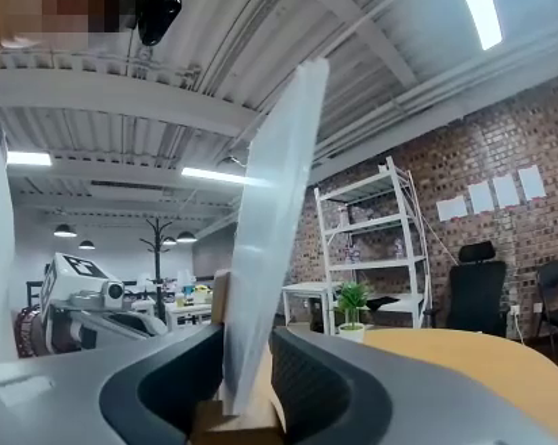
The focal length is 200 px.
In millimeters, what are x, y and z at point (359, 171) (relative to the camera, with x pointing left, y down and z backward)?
(-1202, -758, -2924)

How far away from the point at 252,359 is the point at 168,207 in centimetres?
526.3

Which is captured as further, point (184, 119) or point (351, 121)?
point (351, 121)

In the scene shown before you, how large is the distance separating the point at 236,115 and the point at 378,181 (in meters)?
1.809

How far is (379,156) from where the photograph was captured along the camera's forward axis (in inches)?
105.26

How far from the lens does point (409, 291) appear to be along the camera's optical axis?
2.226 meters

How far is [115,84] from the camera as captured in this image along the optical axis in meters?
1.375

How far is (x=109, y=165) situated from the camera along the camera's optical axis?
8.977ft

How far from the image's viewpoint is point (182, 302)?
1.919 m

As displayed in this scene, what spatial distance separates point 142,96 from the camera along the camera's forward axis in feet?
5.105

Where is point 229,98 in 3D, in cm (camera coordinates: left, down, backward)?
(55.8, -149.3, -216.2)

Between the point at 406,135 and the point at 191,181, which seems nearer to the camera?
the point at 406,135

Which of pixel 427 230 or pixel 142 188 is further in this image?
pixel 142 188

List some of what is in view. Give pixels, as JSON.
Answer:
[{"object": "card stand", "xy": [258, 295]}]

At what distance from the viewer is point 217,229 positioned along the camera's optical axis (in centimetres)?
504.5

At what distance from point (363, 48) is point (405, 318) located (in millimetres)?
2977

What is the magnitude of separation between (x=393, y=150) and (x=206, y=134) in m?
2.588

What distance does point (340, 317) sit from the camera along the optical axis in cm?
280.4
